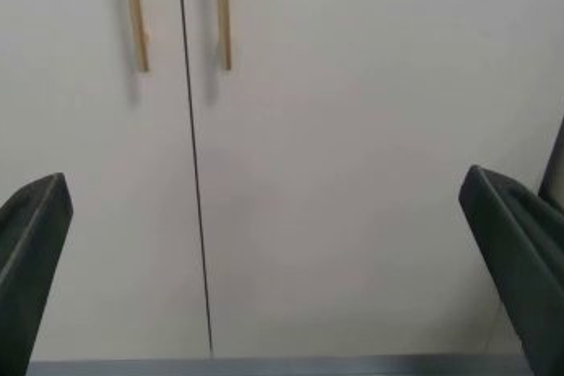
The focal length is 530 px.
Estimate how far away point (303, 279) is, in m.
0.703
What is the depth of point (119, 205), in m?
0.627
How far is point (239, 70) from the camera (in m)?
0.529
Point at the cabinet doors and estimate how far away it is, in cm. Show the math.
Location: (361, 108)
Opposite edges: (197, 134), (556, 134)
Size in the image = 556 - 197 = 359 px
Physical size ≈ 39.6 cm
Depth = focal length × physical size / size in the image = 530 × 39.6 / 359 = 58.5 cm
